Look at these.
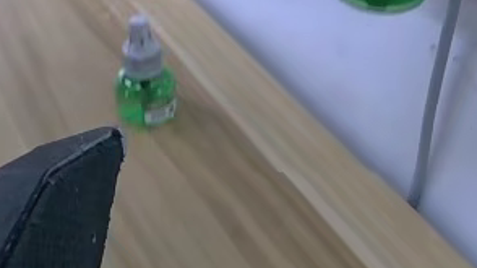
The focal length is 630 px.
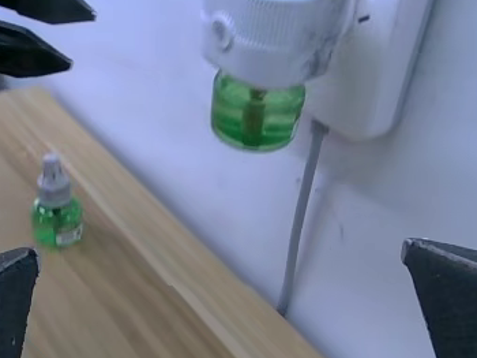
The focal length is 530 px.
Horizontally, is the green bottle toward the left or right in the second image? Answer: left
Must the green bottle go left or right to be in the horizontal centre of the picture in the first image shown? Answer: right
